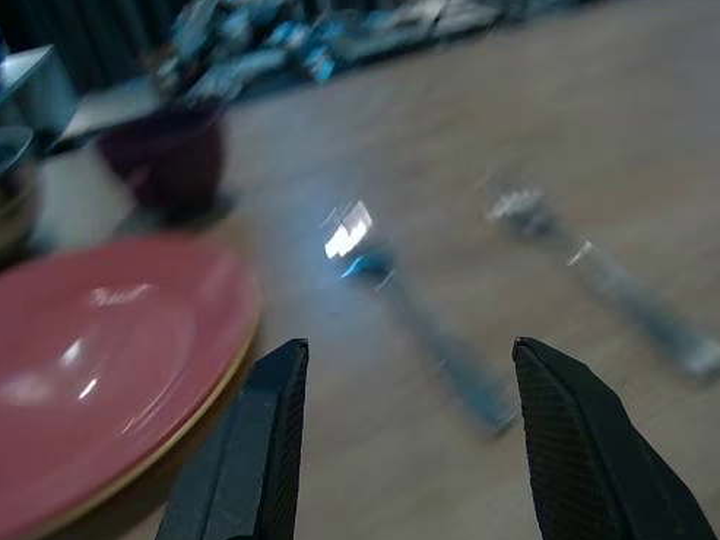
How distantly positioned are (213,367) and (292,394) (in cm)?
16.8

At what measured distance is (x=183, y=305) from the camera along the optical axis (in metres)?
0.306

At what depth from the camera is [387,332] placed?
270mm

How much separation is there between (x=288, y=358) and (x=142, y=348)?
21.5cm

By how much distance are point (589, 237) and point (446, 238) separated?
0.074 meters

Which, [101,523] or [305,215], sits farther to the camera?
[305,215]

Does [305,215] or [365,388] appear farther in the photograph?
[305,215]

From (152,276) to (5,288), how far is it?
0.303 ft

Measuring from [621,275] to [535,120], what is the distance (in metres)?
0.219

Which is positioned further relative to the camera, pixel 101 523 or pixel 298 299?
pixel 298 299

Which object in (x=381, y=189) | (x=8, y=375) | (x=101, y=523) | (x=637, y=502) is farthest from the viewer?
(x=381, y=189)

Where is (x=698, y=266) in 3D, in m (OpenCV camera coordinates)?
(0.149, -0.001, 0.265)

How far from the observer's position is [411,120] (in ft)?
1.693

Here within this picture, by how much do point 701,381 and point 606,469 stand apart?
163 mm

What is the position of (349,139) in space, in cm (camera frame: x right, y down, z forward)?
(-0.9, -11.0, 50.6)

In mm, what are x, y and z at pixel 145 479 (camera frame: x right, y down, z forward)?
(-81, 79, 221)

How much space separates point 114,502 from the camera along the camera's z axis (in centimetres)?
21.4

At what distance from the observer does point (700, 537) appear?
7.4 cm

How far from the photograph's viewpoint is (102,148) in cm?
40.9

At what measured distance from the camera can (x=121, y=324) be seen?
12.08 inches

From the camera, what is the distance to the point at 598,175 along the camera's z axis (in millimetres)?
356

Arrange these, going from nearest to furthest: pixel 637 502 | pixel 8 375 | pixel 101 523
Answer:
pixel 637 502 < pixel 101 523 < pixel 8 375

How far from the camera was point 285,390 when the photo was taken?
0.273ft
